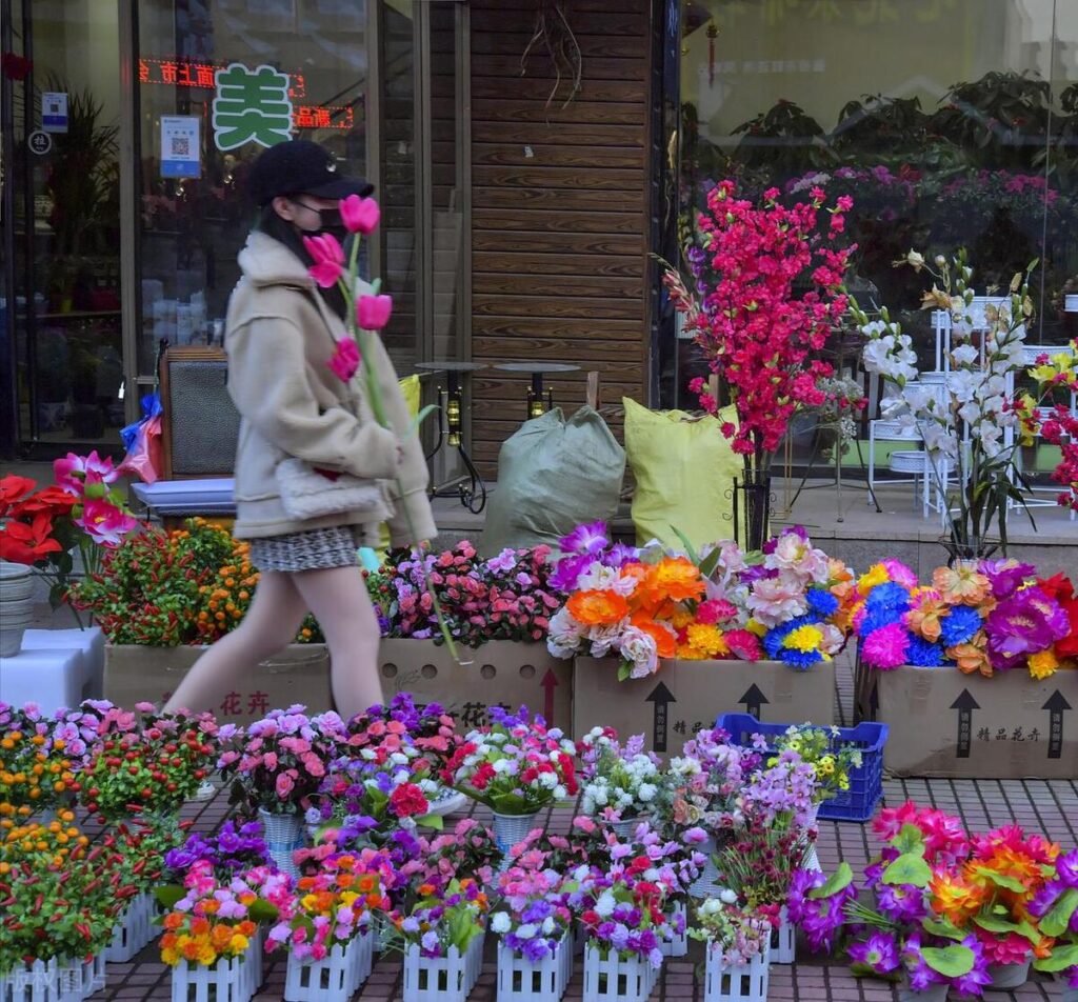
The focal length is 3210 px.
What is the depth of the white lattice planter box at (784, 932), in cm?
716.4
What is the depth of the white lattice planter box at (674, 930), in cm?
717.2
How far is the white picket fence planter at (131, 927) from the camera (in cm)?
723.0
